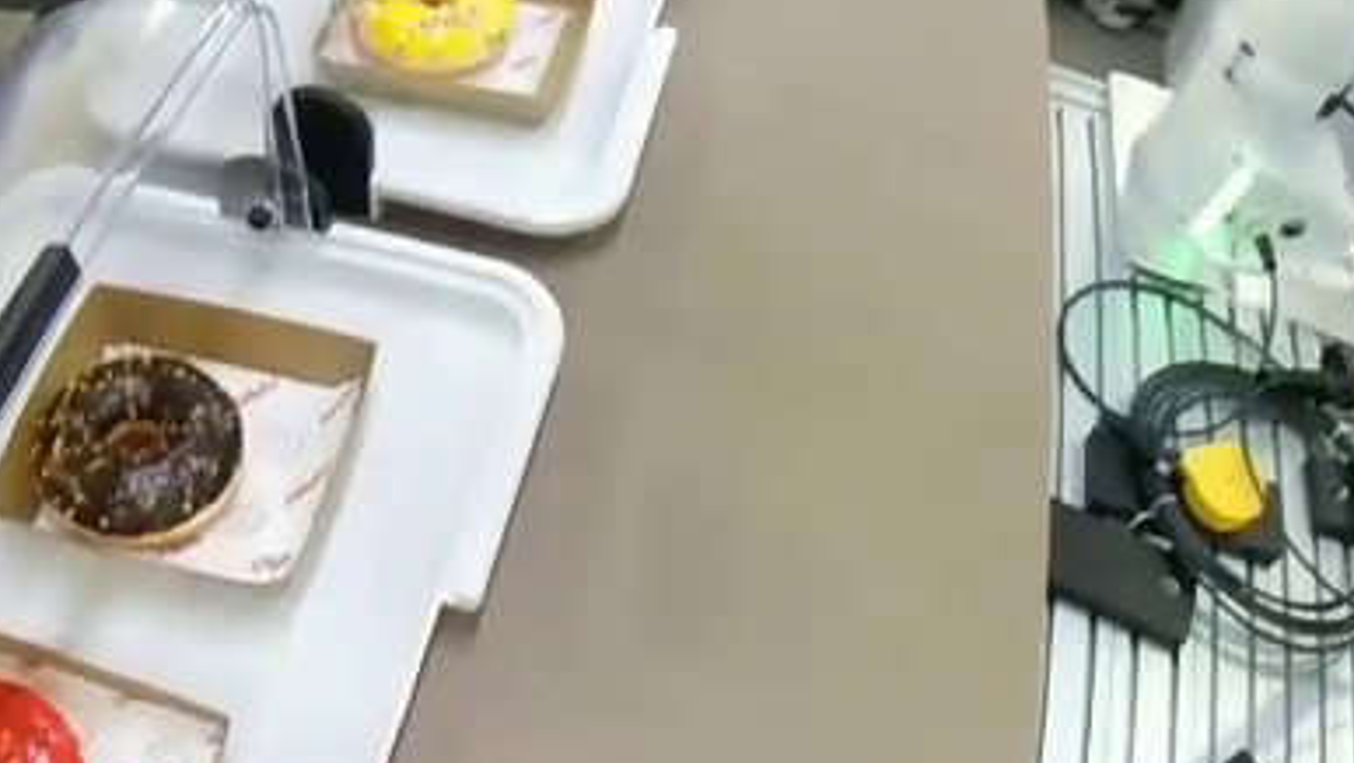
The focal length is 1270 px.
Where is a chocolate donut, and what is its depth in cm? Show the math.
Pixel: (138, 442)
Edges: (36, 451), (243, 451)
Apparent size = 243 − 36 = 207 px
Actual size ≈ 9.1 cm
Depth = focal length × actual size / apparent size = 1270 × 9.1 / 207 = 55.8 cm
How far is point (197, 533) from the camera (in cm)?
53.2
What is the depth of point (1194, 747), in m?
0.69
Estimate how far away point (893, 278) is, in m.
0.65
